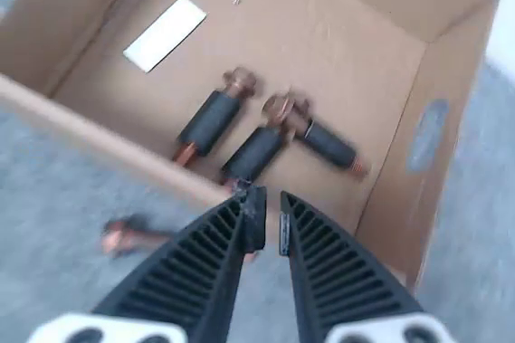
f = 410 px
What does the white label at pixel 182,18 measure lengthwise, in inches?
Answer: 2.0 inches
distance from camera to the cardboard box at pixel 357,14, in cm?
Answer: 28.1 centimetres
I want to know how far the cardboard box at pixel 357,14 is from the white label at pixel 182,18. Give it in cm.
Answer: 11.7 centimetres
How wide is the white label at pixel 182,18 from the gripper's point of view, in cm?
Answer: 1.8 centimetres
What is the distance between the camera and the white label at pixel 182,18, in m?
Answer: 0.238 metres
